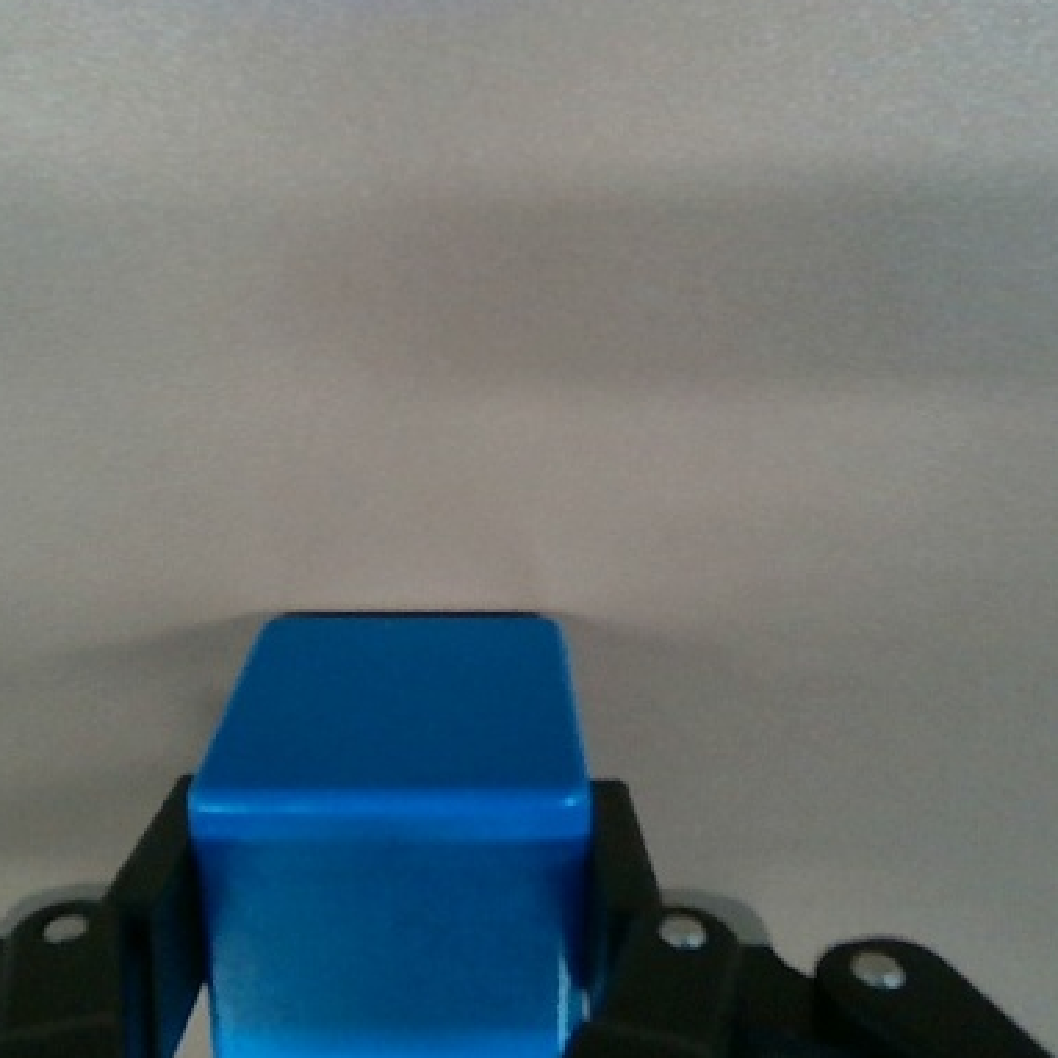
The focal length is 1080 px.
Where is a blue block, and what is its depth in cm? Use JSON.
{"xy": [391, 793], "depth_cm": 13.1}
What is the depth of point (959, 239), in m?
0.159
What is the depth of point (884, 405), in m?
0.166
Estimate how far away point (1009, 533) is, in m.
0.173
